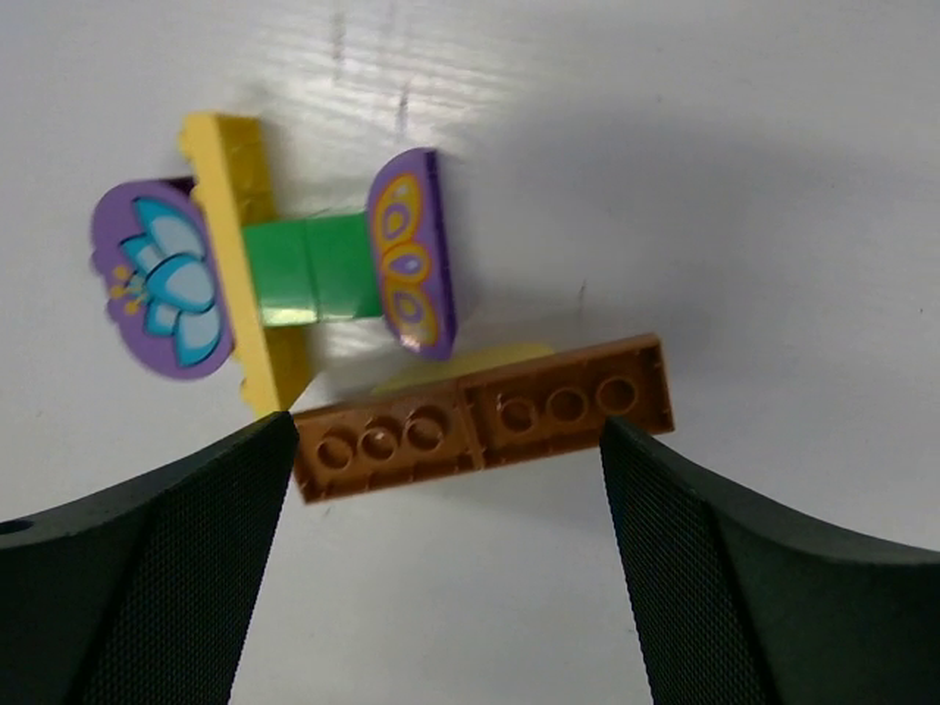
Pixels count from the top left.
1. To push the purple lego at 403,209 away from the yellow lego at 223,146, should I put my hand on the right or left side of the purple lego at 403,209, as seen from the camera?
Left
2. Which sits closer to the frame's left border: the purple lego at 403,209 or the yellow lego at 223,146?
The yellow lego
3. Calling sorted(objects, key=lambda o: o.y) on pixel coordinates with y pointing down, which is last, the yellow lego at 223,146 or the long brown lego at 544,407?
The long brown lego
